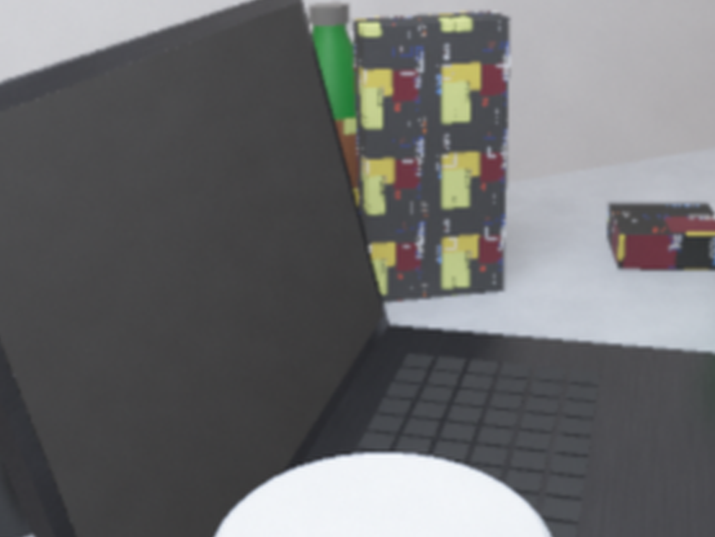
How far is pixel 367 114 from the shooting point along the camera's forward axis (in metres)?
0.670

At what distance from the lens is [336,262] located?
58.6 cm

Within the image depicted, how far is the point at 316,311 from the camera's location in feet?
1.792

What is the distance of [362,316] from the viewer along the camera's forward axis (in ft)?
2.008

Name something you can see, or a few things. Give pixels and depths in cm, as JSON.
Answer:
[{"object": "box", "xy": [434, 151], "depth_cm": 68.7}]

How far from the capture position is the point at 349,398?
0.563m

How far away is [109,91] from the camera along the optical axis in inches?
15.32

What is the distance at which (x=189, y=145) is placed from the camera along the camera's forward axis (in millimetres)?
442

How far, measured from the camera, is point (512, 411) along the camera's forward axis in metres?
0.543
